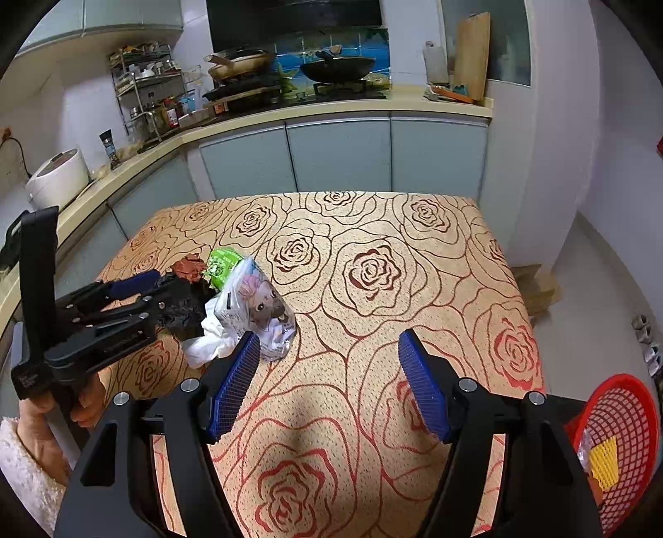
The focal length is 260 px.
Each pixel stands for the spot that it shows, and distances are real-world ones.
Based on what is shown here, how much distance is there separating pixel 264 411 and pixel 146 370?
0.464 feet

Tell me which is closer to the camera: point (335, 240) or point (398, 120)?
point (335, 240)

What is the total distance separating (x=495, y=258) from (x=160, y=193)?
0.954 metres

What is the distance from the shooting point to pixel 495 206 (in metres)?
0.776

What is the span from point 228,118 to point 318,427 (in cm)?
103.4

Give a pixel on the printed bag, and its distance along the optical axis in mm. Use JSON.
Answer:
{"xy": [257, 306], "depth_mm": 185}

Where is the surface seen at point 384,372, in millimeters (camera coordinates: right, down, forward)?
(42, 78, 184)

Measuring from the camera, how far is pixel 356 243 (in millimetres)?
303

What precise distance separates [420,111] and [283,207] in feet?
2.158

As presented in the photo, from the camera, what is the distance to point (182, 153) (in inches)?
32.12

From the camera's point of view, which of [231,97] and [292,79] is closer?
[231,97]

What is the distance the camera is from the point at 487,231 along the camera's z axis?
0.294 m

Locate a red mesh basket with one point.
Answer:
[613, 447]

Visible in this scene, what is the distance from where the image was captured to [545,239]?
68.0cm

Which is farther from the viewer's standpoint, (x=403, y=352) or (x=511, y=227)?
(x=511, y=227)

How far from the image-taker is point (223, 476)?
0.423ft

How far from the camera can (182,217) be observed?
1.410ft

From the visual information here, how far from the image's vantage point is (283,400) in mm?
175

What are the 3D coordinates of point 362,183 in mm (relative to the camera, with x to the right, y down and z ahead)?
(122, -329, 905)

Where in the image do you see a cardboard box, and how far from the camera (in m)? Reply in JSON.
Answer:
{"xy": [534, 285], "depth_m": 0.738}
